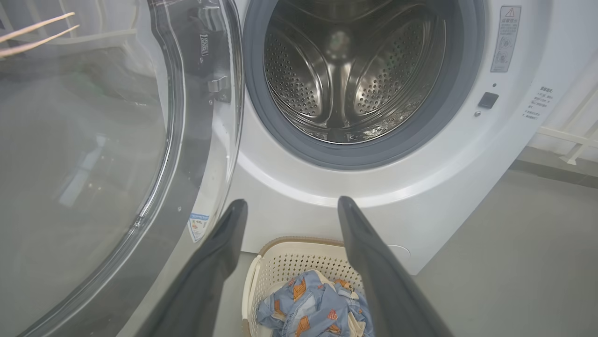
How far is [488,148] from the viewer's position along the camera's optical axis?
0.355 m

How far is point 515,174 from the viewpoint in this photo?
45.77 inches

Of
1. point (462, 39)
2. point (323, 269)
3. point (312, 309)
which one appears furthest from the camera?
point (323, 269)

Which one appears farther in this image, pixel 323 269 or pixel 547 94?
pixel 323 269

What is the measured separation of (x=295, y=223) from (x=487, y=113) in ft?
1.235

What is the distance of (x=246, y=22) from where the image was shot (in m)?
0.285

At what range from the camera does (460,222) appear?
452 mm

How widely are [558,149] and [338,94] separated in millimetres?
1538

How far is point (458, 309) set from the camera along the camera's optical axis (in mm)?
530

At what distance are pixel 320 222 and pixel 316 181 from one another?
9.2 cm

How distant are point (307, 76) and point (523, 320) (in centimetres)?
81.8

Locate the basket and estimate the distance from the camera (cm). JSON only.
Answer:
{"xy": [285, 260], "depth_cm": 48.8}

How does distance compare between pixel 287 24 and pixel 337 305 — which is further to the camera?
pixel 287 24

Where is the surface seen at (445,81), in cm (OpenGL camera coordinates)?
(21.6, 12.2, -33.3)

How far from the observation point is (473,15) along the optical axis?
10.64 inches

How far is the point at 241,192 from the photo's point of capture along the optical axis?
0.432m

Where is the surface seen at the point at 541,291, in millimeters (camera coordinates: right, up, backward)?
(677, -352, -602)

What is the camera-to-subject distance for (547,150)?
130.7 centimetres
